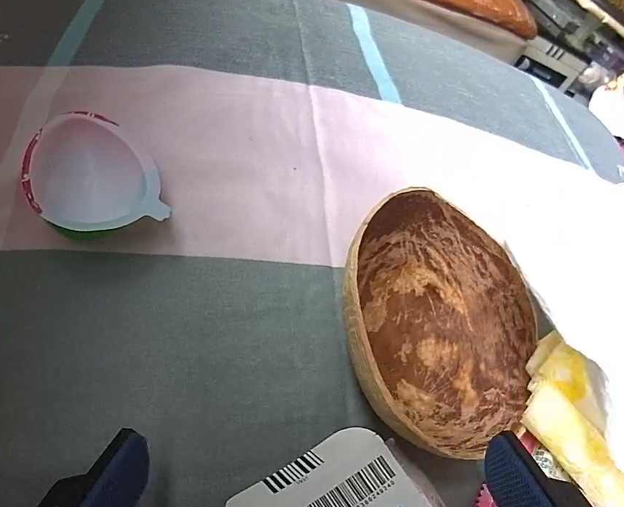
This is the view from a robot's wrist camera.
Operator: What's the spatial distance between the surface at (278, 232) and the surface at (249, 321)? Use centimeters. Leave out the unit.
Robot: 4.5
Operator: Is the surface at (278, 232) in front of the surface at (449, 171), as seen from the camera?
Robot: Yep.
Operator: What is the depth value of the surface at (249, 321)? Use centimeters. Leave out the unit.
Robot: 16.6
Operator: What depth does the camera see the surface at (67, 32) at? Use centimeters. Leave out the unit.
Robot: 23.4
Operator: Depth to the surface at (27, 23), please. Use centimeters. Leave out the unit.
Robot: 23.0
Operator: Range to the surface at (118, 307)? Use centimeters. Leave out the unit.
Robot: 15.2
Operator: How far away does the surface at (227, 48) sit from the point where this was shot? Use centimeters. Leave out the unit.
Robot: 26.1
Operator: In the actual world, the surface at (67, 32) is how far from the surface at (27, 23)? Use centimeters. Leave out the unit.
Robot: 3.8
